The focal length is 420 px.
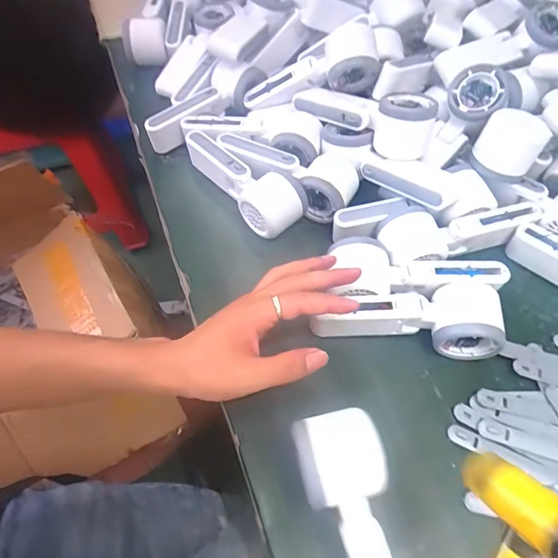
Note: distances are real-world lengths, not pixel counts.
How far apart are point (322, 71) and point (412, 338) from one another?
31.5 centimetres

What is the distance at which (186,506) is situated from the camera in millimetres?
471

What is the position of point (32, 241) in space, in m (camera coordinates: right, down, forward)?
(-0.452, -0.069, 0.778)

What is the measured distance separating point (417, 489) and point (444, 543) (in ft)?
0.14

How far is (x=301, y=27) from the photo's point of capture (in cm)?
55.3

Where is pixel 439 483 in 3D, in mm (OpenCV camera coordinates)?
(133, 170, 353)

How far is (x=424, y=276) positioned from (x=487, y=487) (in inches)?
8.47

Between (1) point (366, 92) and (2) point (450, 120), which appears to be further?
(1) point (366, 92)

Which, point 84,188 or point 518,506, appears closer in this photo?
point 518,506

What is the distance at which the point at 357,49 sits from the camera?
0.48 meters

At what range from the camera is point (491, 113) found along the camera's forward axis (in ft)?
1.41

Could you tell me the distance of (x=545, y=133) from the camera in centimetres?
42.0

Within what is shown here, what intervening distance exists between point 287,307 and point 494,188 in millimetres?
276

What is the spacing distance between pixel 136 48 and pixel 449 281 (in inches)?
21.15

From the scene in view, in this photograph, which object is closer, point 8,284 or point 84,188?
point 8,284

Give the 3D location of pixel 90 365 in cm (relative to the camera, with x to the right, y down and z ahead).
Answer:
(-15.1, 6.9, 34.1)

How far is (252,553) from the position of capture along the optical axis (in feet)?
1.31

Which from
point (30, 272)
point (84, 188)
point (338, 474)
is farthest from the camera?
point (84, 188)

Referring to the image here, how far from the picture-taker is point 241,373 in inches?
12.34

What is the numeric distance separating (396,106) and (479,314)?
0.22 metres

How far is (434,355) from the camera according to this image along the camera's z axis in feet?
1.28

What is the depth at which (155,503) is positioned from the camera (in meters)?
0.46

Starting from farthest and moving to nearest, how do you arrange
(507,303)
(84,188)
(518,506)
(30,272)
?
(84,188) → (30,272) → (507,303) → (518,506)
